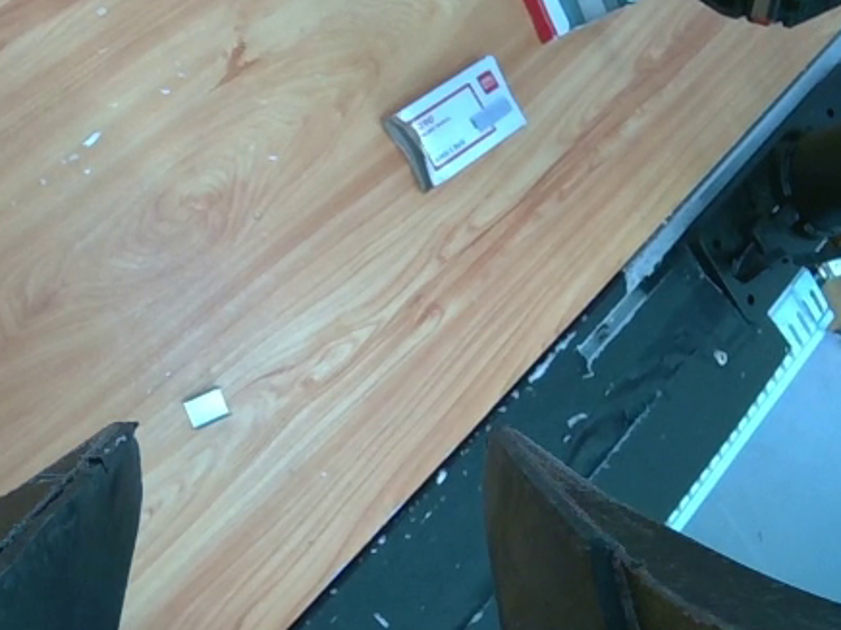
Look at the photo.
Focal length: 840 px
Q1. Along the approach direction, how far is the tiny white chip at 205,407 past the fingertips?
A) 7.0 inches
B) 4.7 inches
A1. B)

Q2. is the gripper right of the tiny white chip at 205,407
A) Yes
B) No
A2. A)

